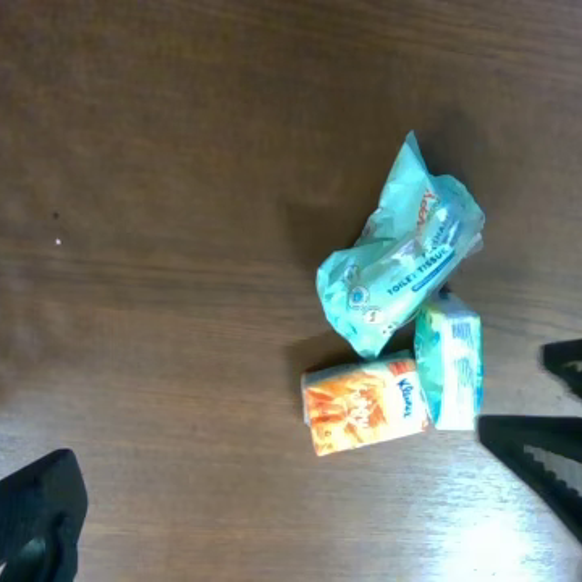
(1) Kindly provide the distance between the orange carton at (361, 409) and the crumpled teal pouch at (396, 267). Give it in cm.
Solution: Close to 9.8 cm.
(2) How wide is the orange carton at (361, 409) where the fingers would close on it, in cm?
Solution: Somewhere near 7.4 cm.
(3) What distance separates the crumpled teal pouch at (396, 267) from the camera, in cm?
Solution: 29.4 cm from the camera.
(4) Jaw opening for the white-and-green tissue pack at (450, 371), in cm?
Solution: About 4.1 cm.
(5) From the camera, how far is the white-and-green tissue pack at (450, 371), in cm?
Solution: Depth: 30.5 cm.
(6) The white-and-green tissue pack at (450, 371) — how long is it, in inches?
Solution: Approximately 3.3 in.
